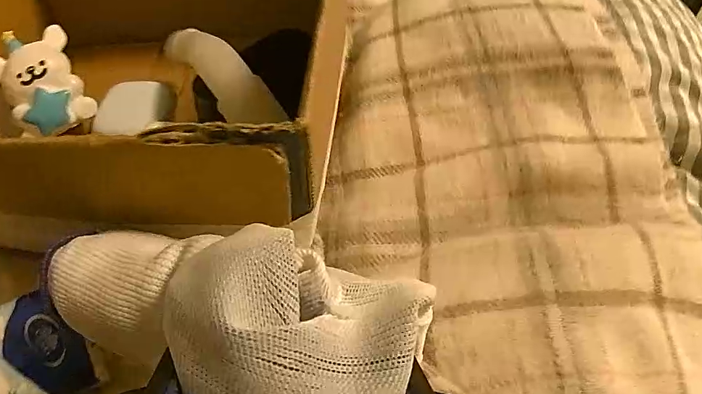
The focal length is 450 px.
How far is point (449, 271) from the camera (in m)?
0.168
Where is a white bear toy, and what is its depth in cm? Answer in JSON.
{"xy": [37, 85], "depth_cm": 21.0}
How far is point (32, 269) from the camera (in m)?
0.213
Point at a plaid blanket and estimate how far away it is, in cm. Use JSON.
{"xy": [544, 156], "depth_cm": 18.3}
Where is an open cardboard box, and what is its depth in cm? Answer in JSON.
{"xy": [117, 179], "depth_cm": 13.5}
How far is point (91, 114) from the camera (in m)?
0.238
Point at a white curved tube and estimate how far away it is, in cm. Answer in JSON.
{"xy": [225, 70], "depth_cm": 19.5}
